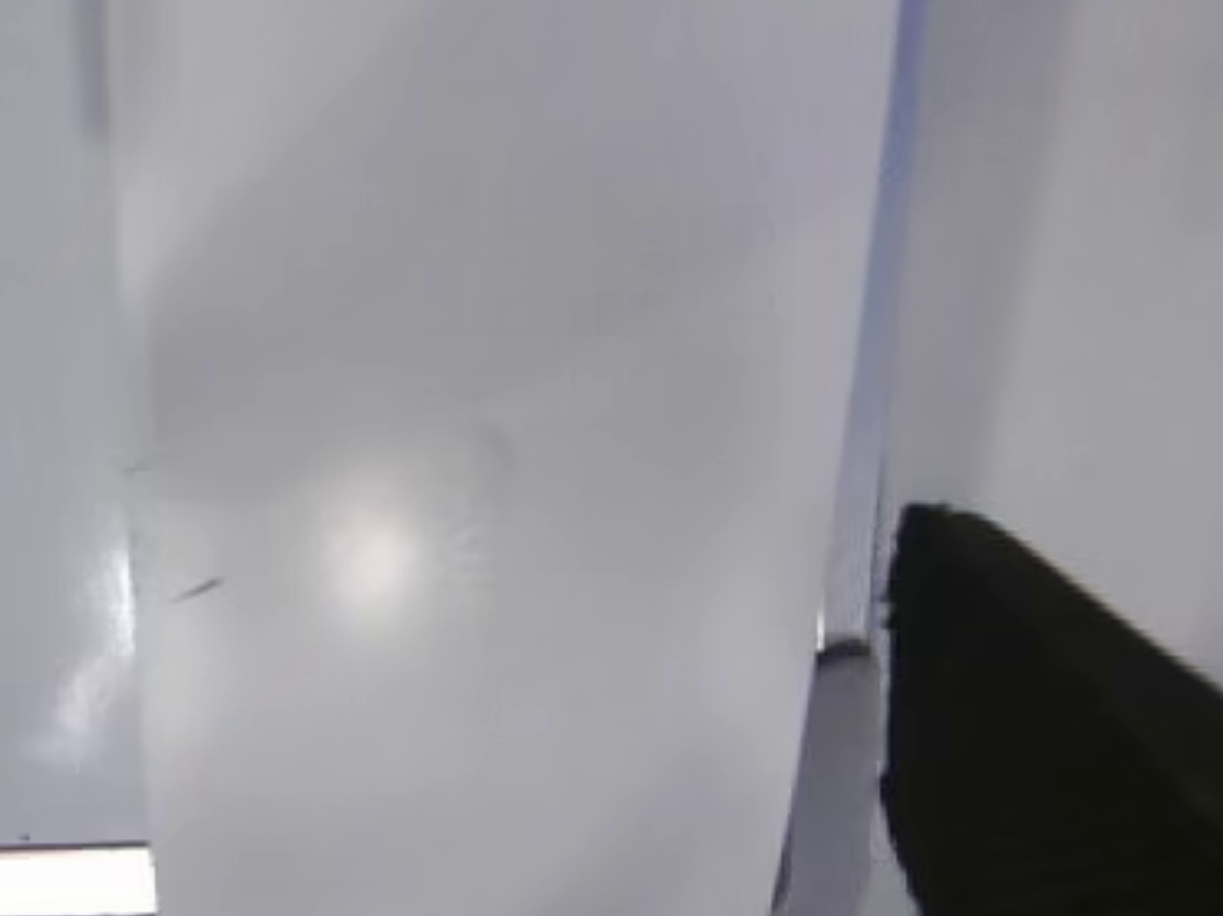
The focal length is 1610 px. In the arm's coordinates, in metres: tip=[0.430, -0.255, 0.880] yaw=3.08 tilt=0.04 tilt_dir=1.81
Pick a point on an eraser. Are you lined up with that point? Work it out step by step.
Eraser: at (492, 341)
Spot straight below the gripper: (410, 482)
Offset right in the picture ≈ 0.006 m
Offset up in the picture ≈ 0.012 m
Picture right, in the arm's axes = (cos(yaw), sin(yaw)) = (cos(3.08), sin(3.08)) = (-0.998, 0.062)
Picture up, in the arm's axes = (-sin(yaw), cos(yaw)) = (-0.062, -0.998)
Move = offset right × picture right + offset up × picture up = 0.006 × (-0.998, 0.062) + 0.012 × (-0.062, -0.998) = (-0.007, -0.012) m
Target = tip + move = (0.430, -0.255) + (-0.007, -0.012) = (0.423, -0.267) m
Distance to move = √((-0.007)² + (-0.012)²) = 0.014 m
Lined up (within 0.02 m)? 0.014 < 0.02, so yes
